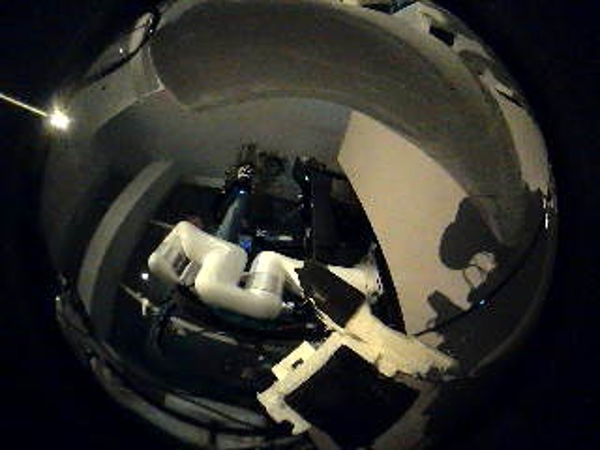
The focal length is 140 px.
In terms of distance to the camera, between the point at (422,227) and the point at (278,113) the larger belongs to the point at (278,113).
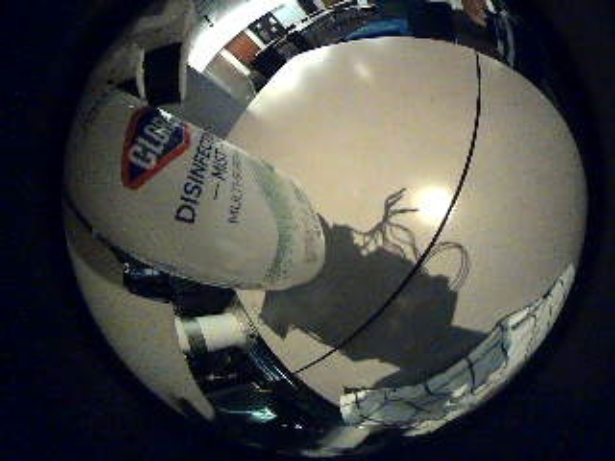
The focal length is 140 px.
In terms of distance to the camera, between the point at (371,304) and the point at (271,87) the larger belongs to the point at (271,87).
